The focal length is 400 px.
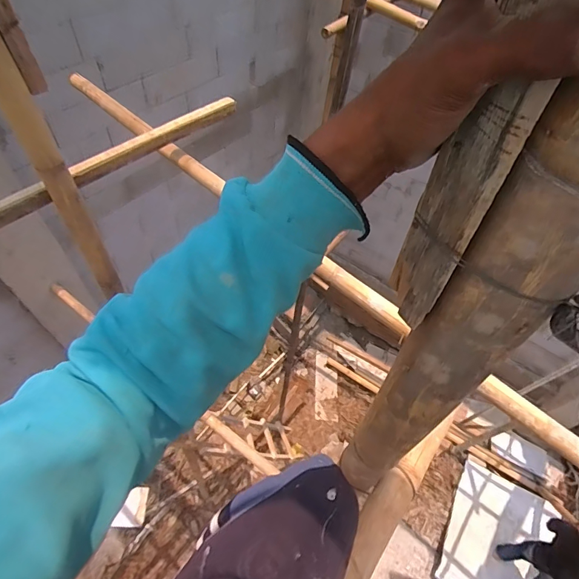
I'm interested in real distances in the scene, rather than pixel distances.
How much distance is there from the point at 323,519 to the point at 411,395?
191 mm

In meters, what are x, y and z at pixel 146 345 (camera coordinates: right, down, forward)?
(-0.089, 0.034, 0.255)

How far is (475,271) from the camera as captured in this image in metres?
0.25

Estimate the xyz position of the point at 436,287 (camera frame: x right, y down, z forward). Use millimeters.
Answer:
(103, -2, 275)

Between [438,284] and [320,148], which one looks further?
[438,284]

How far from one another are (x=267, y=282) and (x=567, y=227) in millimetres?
163

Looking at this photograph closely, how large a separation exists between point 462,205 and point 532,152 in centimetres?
4.6

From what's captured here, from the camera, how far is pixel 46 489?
0.21m

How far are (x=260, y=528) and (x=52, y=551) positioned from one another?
322 millimetres

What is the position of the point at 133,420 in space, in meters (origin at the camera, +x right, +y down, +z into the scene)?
(-0.098, 0.082, 0.262)

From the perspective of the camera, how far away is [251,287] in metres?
0.25

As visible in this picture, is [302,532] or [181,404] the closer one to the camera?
[181,404]

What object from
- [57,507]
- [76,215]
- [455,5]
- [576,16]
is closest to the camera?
[576,16]

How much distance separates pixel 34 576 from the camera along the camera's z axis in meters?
0.20

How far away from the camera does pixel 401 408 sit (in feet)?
1.40

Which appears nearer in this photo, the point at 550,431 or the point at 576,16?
the point at 576,16

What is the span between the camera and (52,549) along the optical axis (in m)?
0.20

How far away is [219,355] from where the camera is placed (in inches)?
10.61

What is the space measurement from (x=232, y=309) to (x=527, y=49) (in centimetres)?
19.5

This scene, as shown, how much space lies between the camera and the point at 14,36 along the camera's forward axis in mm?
732

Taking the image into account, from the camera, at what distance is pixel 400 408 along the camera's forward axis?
428mm

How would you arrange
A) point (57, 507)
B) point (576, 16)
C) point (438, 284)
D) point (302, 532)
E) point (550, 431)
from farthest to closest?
point (550, 431)
point (302, 532)
point (438, 284)
point (57, 507)
point (576, 16)

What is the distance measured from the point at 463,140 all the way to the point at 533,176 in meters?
0.04
